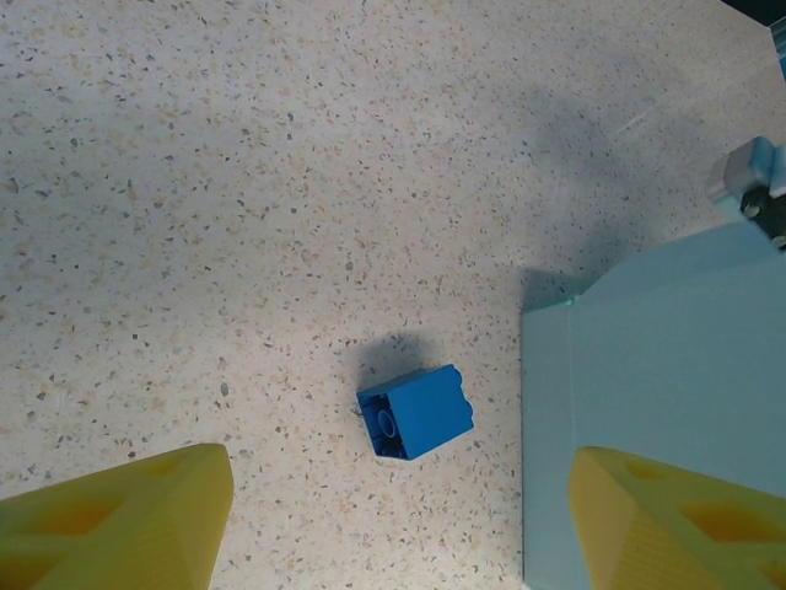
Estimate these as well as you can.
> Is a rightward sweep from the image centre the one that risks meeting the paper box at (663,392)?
yes
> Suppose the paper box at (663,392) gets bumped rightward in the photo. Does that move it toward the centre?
no
